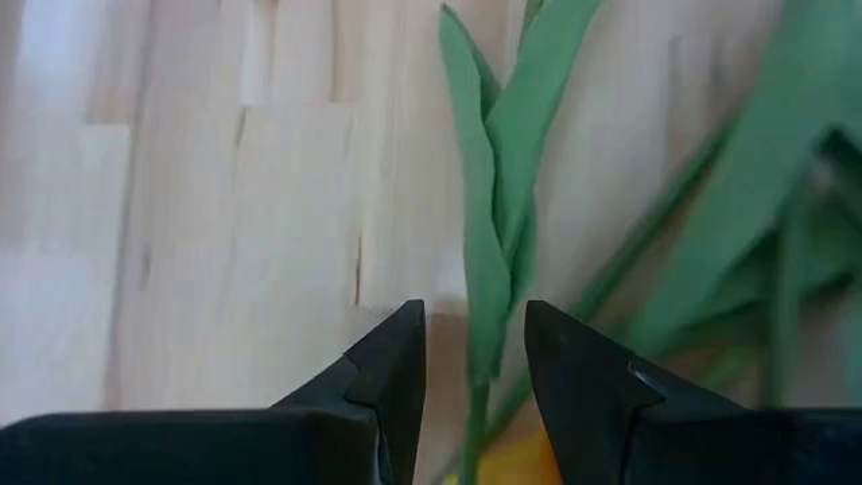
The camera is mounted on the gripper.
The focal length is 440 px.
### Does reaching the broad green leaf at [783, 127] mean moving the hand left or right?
Right

